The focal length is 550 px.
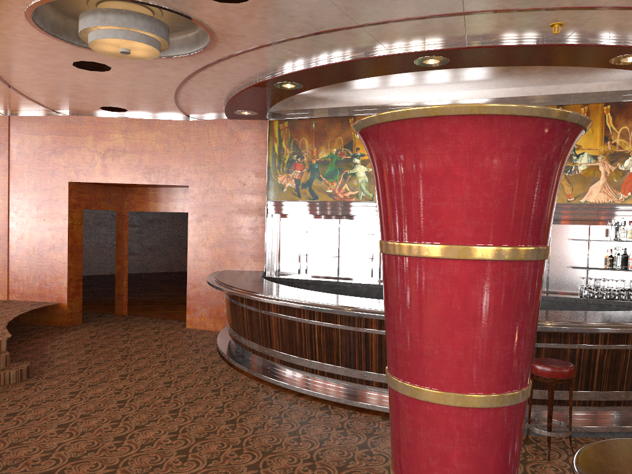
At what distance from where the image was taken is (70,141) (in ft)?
30.1

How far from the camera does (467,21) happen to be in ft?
15.2

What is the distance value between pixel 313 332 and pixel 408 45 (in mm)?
3063

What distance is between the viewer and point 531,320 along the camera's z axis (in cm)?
86

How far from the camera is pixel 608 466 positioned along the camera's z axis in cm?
208

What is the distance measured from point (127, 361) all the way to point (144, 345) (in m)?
0.90

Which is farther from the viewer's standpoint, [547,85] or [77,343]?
[77,343]

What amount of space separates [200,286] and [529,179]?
8.86 meters

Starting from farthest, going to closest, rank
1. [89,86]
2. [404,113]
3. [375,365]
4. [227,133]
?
1. [227,133]
2. [89,86]
3. [375,365]
4. [404,113]

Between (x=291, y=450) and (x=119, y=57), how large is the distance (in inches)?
158

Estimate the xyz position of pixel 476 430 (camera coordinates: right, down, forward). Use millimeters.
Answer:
(248, 286, 843)

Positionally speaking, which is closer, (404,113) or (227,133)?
(404,113)

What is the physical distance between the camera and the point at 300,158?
350 inches

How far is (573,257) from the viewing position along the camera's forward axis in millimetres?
7583

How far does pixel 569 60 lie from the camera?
5.44 meters

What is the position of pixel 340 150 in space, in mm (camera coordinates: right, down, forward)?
(393, -1485, 8614)

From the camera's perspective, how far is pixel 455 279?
82 cm

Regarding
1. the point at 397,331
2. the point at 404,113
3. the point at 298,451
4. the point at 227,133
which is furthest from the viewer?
the point at 227,133

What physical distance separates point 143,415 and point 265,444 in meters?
1.36

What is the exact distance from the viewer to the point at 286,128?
8.97 metres

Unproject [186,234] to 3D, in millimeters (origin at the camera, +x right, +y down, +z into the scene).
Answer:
(-4839, -364, 20383)

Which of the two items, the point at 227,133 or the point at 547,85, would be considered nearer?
the point at 547,85

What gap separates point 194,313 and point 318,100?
13.5 ft
